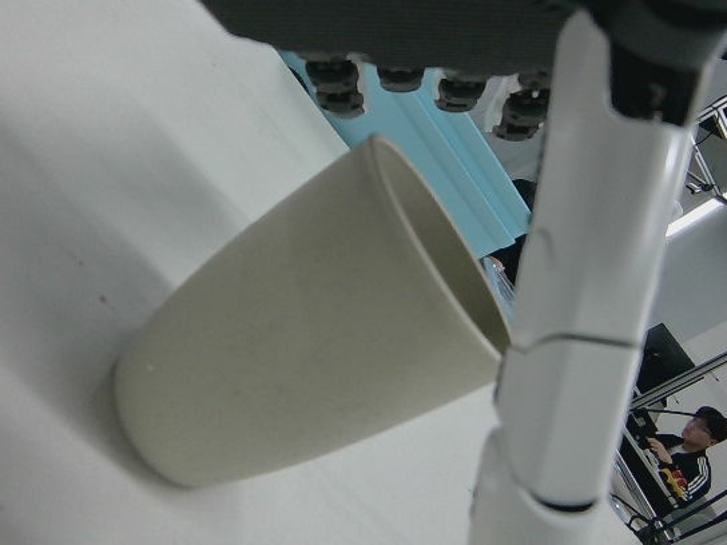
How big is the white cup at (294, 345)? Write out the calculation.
Physical size ≈ 12.0 cm
Opposite edges: (135, 446), (460, 241)
Apparent size = sqrt((460 - 135)^2 + (446 - 241)^2) = 384 px
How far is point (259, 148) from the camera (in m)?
0.41
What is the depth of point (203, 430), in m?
0.17
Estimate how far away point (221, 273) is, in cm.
17.0
